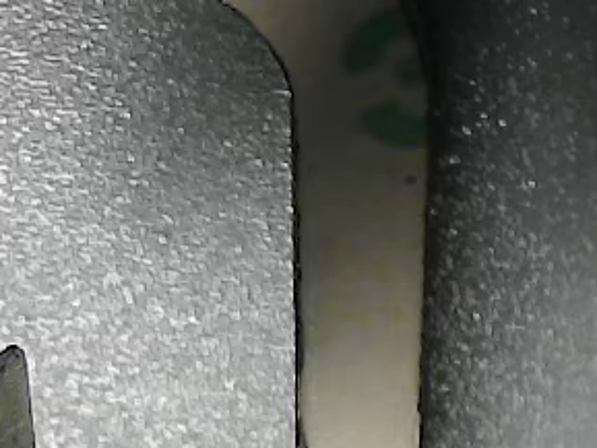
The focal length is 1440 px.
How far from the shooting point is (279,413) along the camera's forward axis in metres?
0.17

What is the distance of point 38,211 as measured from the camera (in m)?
0.15

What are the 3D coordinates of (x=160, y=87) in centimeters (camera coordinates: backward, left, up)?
(-14.8, 1.4, 1.4)

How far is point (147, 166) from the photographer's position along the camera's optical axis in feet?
0.50

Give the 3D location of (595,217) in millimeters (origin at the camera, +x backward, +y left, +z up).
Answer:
(-153, -33, 1)

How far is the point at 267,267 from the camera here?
15.7cm

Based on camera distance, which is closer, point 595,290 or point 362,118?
point 362,118

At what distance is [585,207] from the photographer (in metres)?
0.15

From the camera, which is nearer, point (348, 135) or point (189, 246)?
point (348, 135)

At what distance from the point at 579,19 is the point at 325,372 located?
0.155 ft

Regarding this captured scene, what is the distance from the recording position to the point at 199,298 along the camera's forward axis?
158mm

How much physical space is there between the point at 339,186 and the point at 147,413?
0.06 meters

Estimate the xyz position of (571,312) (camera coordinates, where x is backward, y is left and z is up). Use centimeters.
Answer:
(-15.8, -3.1, -1.0)

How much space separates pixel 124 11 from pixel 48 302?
0.116 ft

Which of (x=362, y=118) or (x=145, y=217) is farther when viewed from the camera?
(x=145, y=217)

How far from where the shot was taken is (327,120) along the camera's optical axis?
115 mm

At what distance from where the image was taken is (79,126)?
15.0cm

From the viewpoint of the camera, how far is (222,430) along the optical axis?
166 millimetres

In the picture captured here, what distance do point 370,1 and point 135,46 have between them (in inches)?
1.64

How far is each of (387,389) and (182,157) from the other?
39 millimetres

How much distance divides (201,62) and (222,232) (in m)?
0.02
